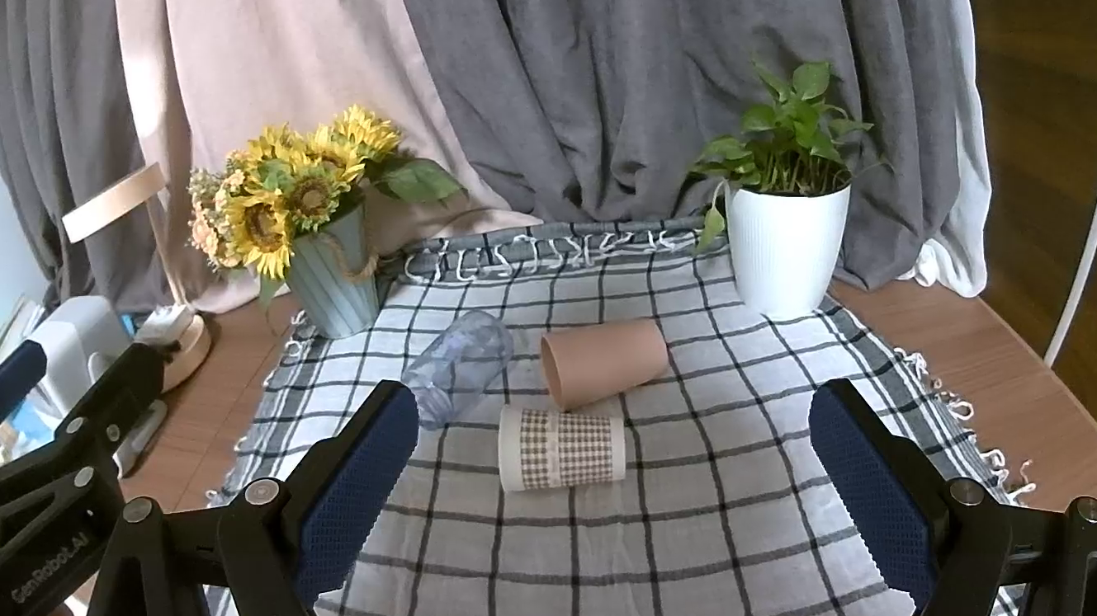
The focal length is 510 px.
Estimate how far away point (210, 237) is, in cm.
41.7
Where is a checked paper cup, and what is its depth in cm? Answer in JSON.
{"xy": [560, 450], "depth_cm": 35.8}
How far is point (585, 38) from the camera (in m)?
0.594
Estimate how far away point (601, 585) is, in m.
0.300
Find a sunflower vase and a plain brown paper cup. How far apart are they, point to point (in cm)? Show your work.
Sunflower vase: pixel (308, 220), depth ≈ 45.1 cm
Plain brown paper cup: pixel (603, 361), depth ≈ 44.9 cm
Offset across the image ≈ 32.9 cm
Depth offset = 45.1 - 44.9 = 0.2 cm
Total distance = √(offset across the image² + depth offset²) = √(32.9² + 0.2²) = 32.9 cm
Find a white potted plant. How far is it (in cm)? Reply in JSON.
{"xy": [787, 245], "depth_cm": 50.8}
